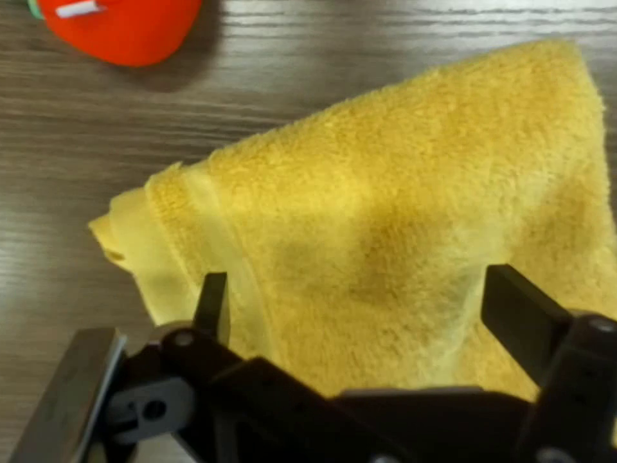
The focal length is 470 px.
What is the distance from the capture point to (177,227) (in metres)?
0.168

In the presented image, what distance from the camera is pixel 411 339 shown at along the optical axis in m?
0.179

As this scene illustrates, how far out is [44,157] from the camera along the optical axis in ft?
0.597

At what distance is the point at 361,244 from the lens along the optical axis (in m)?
0.176

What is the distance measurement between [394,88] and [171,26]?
0.263 feet

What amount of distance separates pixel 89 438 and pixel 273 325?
104mm

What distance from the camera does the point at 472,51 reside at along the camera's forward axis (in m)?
0.174

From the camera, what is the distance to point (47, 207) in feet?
0.612

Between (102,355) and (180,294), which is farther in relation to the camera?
(180,294)

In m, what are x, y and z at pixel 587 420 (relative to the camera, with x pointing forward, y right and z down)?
(0.079, 0.045, 0.031)

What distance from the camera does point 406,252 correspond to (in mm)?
175

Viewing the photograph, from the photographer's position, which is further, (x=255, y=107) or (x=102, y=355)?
(x=255, y=107)

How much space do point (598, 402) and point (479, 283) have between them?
0.097 m

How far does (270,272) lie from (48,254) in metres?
0.095

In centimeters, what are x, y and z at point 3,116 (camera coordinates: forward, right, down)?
(17.9, -11.9, -4.5)

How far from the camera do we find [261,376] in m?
0.092

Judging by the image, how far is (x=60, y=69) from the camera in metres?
0.175

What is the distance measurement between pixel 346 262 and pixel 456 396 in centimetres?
8.8

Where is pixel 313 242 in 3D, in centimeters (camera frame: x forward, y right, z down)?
(17.5, 0.2, 0.4)

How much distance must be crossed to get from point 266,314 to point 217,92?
87 millimetres
